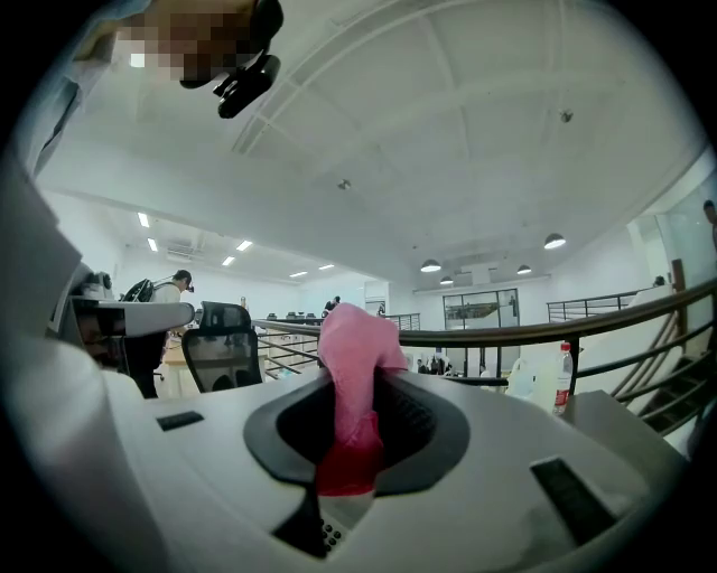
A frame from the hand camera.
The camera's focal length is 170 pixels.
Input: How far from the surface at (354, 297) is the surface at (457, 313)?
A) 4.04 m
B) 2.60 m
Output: A)
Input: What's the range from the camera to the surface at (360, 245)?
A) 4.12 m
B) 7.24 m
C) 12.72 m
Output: A)
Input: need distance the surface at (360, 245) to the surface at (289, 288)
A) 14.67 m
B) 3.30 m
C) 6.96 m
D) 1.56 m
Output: B)
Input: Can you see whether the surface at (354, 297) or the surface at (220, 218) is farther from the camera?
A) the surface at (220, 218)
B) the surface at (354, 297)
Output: B)
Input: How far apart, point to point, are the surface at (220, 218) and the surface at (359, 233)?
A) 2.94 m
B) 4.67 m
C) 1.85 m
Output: A)
